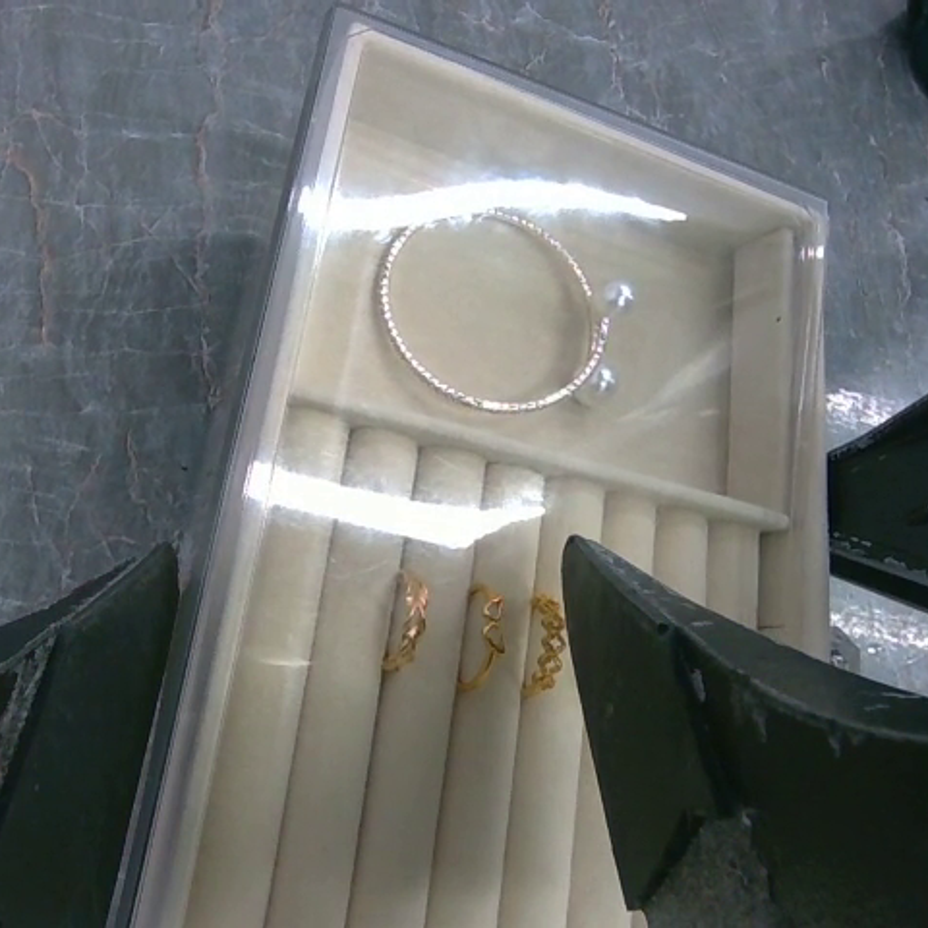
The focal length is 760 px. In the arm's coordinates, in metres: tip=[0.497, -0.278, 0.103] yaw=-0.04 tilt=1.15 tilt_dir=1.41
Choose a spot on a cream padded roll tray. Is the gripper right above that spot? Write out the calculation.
Cream padded roll tray: pixel (397, 521)
Spot straight below the gripper: (366, 561)
Offset right in the image ≈ 0.007 m
Offset up in the image ≈ 0.008 m
Image right, in the arm's axes = (cos(yaw), sin(yaw)) = (cos(-0.04), sin(-0.04)) = (0.999, -0.040)
Image up, in the arm's axes = (-sin(yaw), cos(yaw)) = (0.040, 0.999)
Move = offset right × image right + offset up × image up = 0.007 × (0.999, -0.040) + 0.008 × (0.040, 0.999) = (0.007, 0.008) m
Goal = tip + move = (0.497, -0.278) + (0.007, 0.008) = (0.504, -0.270) m
Distance to move = √(0.007² + 0.008²) = 0.011 m
Lined up (within 0.02 m)? 0.011 < 0.02, so yes
